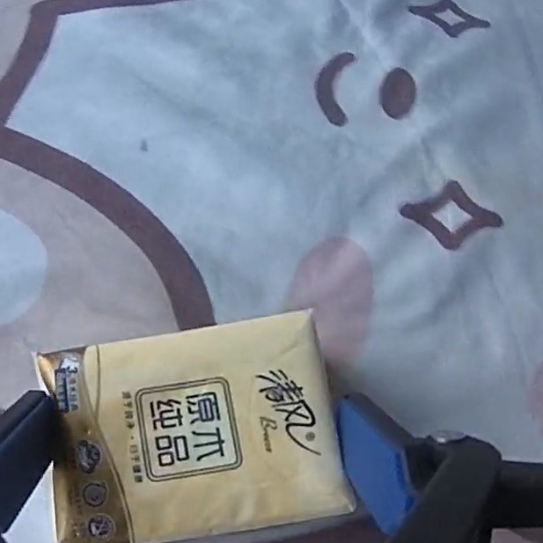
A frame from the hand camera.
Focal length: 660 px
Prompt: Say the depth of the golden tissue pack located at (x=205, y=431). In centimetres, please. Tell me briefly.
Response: About 13.7 centimeters.

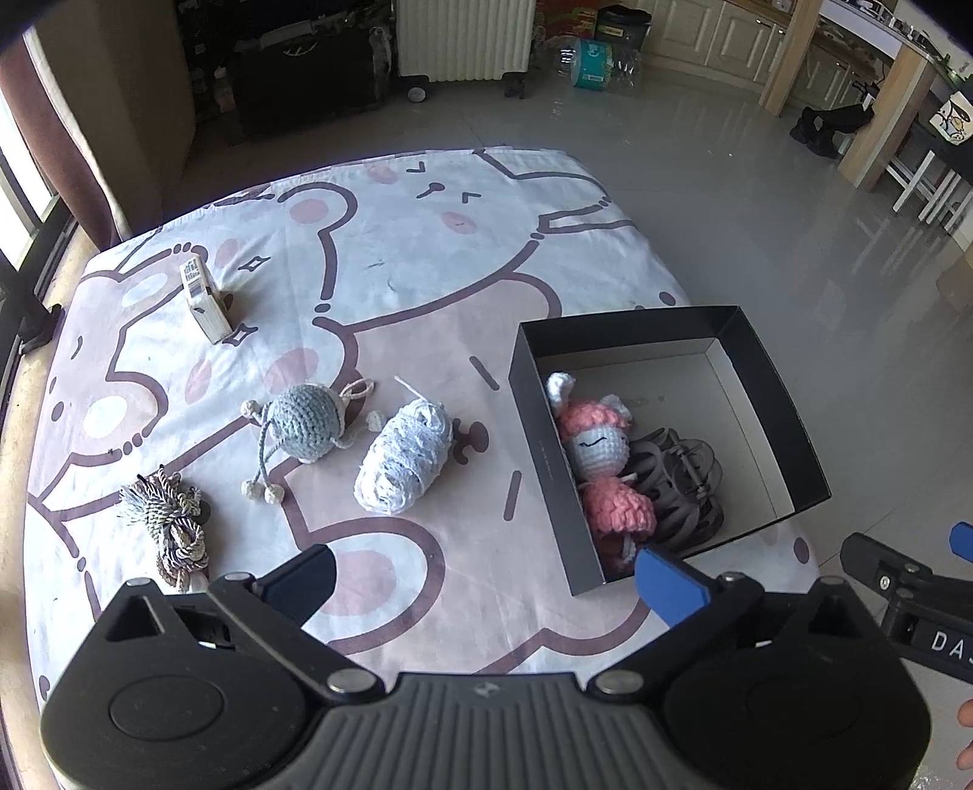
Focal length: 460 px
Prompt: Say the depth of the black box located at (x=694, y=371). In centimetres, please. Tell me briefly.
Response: About 37.6 centimeters.

